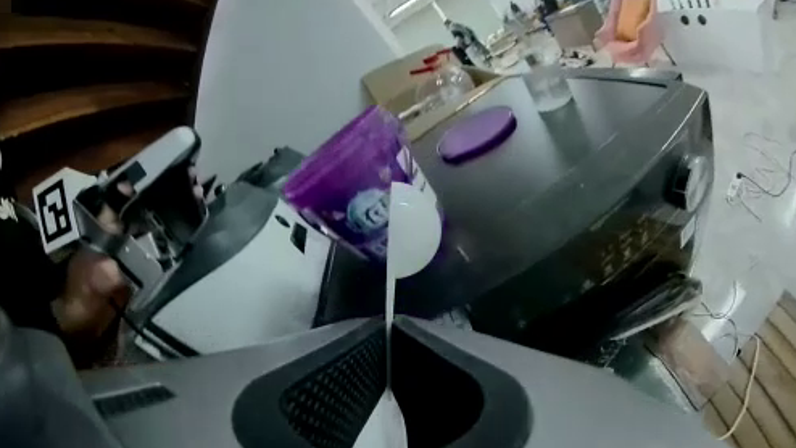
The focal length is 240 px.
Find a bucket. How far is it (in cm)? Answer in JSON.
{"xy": [339, 189], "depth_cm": 23.0}
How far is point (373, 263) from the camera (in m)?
0.296
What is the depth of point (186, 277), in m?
0.366
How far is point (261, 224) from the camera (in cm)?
51.9
